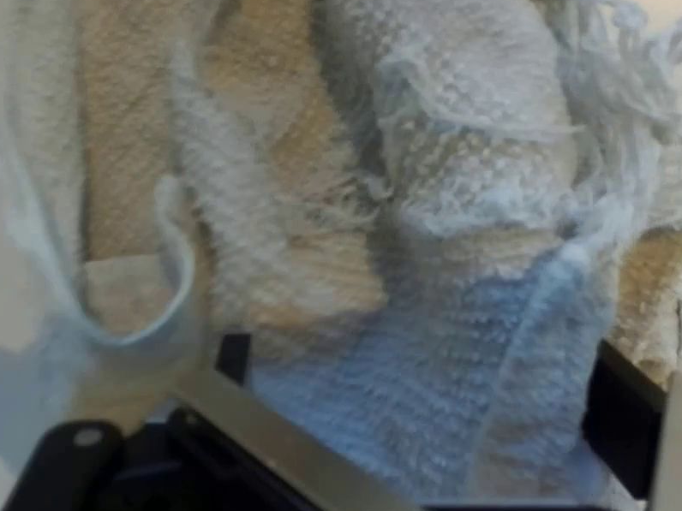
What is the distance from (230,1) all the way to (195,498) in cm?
14.1

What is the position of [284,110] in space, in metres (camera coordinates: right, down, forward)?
(-0.016, -0.041, 0.178)

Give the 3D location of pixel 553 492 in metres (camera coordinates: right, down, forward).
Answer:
(0.048, 0.054, 0.145)

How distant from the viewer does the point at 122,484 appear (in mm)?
103

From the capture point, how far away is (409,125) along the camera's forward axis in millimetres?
146

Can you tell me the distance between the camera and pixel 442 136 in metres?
0.143

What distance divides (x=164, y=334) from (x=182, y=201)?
37 mm

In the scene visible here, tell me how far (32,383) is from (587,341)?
19.9cm

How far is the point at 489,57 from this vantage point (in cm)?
14.7

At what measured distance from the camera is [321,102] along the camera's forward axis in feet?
0.582

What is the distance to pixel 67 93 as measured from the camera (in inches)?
7.36

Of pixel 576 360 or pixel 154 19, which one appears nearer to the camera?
pixel 576 360

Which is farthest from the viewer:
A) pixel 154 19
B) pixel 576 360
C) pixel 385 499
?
pixel 154 19

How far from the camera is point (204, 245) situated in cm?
17.1

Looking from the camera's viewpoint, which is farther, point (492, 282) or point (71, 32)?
point (71, 32)

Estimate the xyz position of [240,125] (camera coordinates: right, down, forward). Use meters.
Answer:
(-0.029, -0.037, 0.176)

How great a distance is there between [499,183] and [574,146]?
0.023 m

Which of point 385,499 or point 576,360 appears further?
point 576,360

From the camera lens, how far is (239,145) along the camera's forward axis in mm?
174

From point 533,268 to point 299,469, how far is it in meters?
0.072

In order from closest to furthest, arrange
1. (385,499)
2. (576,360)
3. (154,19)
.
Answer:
(385,499), (576,360), (154,19)

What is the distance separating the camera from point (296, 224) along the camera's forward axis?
0.552 ft

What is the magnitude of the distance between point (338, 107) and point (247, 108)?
0.085 ft
